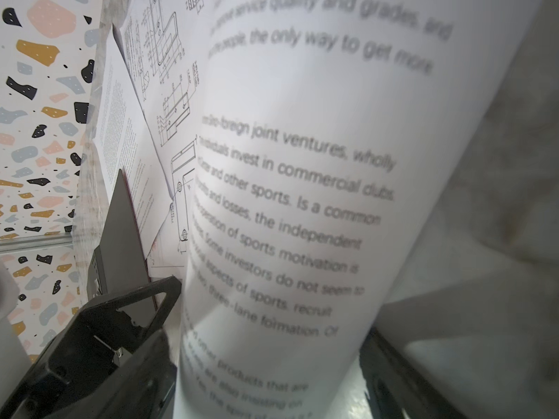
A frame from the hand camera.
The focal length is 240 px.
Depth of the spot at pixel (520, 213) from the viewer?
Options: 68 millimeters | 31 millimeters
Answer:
68 millimeters
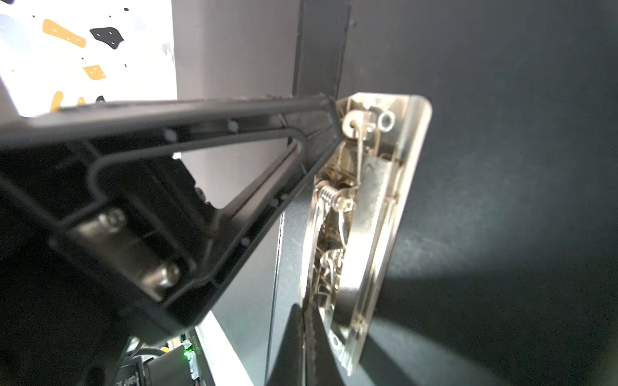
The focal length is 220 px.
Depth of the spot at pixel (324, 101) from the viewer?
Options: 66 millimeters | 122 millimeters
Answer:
66 millimeters
